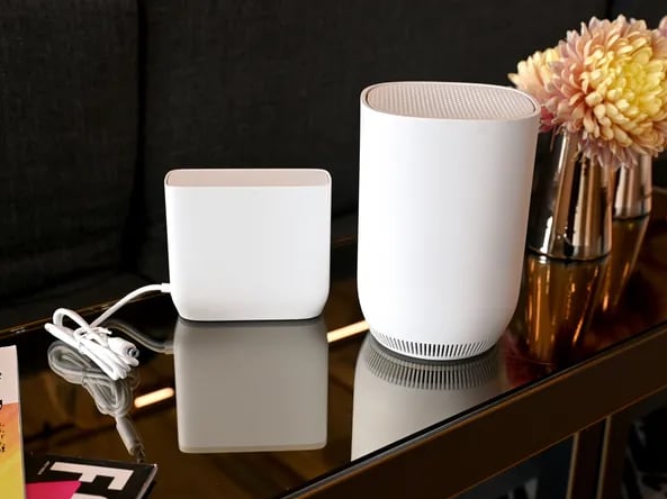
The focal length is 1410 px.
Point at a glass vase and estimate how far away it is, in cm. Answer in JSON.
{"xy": [570, 205], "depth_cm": 142.7}
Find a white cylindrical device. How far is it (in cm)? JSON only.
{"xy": [442, 212], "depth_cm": 115.0}
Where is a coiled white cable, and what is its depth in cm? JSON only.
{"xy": [101, 336], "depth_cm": 122.5}
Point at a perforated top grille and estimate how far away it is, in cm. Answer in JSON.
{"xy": [449, 100], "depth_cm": 117.9}
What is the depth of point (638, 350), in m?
1.268
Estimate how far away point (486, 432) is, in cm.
115.7
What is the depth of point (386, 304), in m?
1.203
